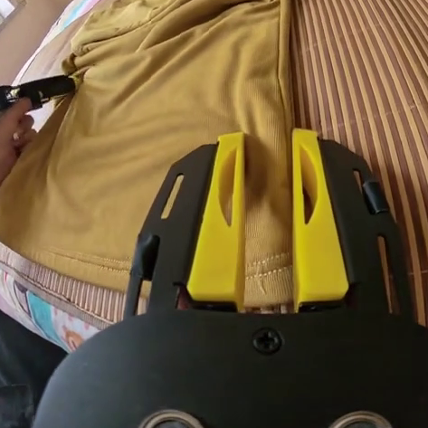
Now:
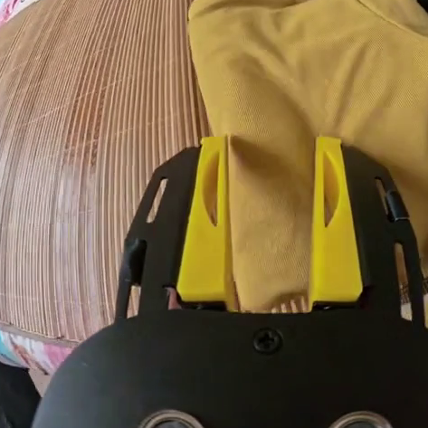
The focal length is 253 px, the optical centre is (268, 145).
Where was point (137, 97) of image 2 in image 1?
[315, 11]
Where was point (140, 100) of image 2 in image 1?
[321, 14]
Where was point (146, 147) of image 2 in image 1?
[344, 56]
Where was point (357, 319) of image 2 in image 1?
on the gripper
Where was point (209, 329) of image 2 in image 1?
on the gripper
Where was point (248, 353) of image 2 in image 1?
on the gripper
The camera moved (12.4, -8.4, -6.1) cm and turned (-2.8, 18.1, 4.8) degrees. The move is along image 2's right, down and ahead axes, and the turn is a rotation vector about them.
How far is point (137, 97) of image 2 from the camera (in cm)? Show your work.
Match in image 1: (315, 11)
Lens distortion: too large to triangulate
Depth by eye ≈ 28.5 cm
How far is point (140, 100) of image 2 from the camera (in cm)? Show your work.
Match in image 1: (321, 14)
Lens distortion: too large to triangulate
Depth by eye ≈ 28.2 cm
